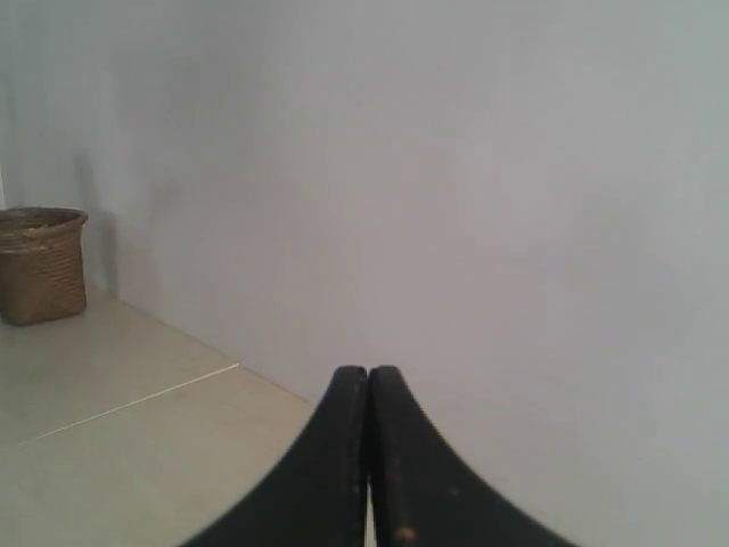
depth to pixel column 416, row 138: 0.595 m
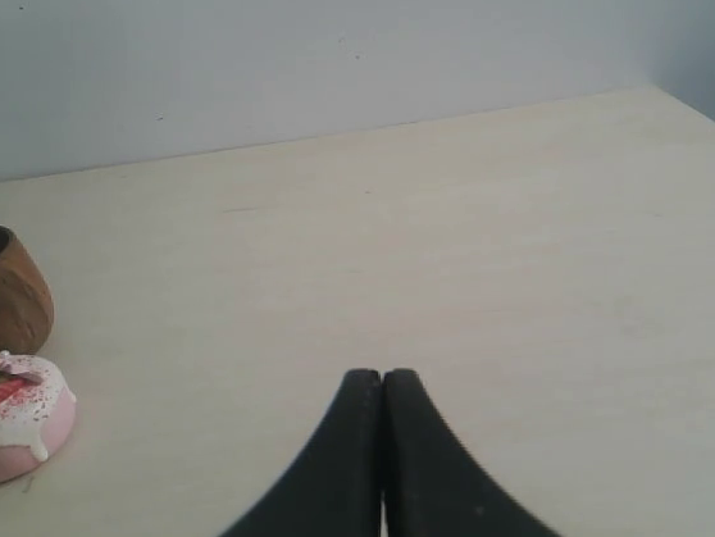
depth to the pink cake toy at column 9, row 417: 0.327 m
